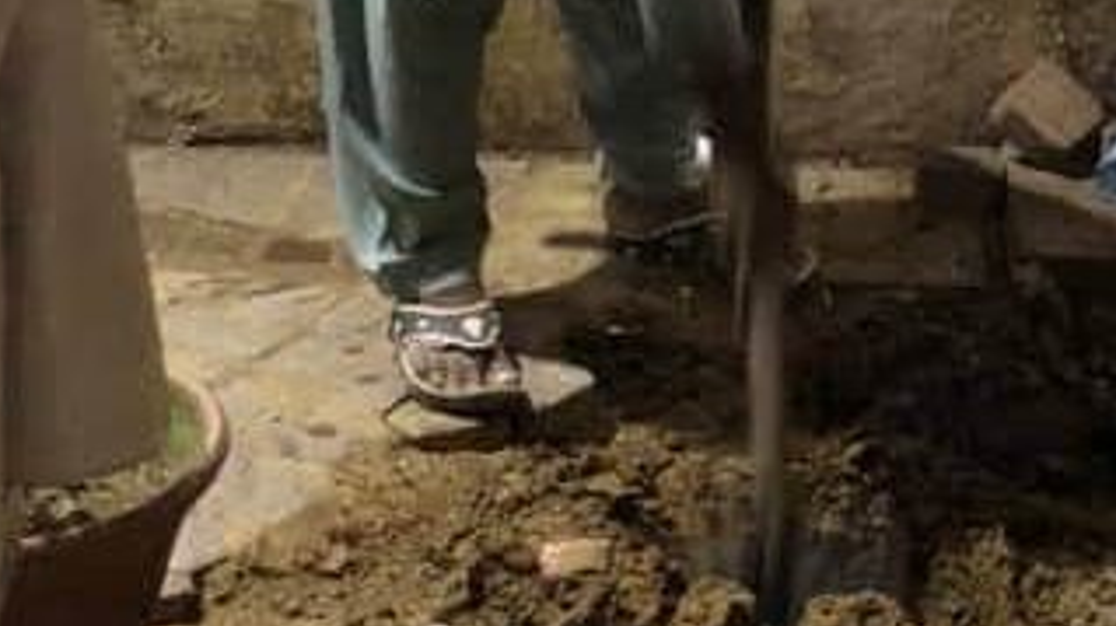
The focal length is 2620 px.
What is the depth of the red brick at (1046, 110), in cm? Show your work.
Edges: (1007, 82), (1085, 153)
True size ≈ 17.9 cm
Size in the image = sqrt((1085 - 1007)^2 + (153 - 82)^2) = 105 px
Depth = focal length * true size / size in the image = 2620 * 17.9 / 105 = 446.6 cm
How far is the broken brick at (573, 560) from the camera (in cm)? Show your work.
Edges: (535, 560), (610, 555)
True size ≈ 9.1 cm
Size in the image = sqrt((610 - 535)^2 + (560 - 555)^2) = 75 px
Depth = focal length * true size / size in the image = 2620 * 9.1 / 75 = 317.9 cm
